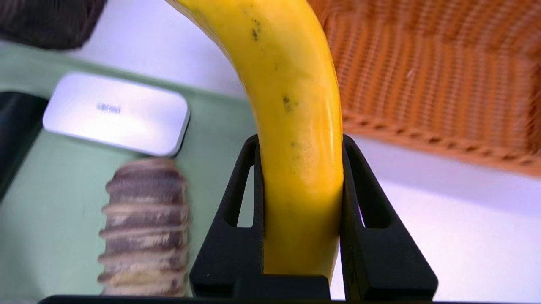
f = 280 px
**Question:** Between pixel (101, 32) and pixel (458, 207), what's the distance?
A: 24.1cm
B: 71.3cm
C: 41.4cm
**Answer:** C

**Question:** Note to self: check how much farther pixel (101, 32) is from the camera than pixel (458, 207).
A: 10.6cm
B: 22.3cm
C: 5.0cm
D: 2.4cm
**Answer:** C

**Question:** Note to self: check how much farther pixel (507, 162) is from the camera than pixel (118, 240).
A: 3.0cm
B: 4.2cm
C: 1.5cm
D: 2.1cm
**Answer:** B

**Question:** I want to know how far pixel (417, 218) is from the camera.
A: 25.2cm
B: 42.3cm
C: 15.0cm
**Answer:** A

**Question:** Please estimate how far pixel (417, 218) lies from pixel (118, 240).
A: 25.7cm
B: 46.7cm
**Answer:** A

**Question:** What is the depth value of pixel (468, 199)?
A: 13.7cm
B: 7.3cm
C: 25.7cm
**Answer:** C

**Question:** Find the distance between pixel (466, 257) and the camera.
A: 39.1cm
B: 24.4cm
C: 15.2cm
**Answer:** B

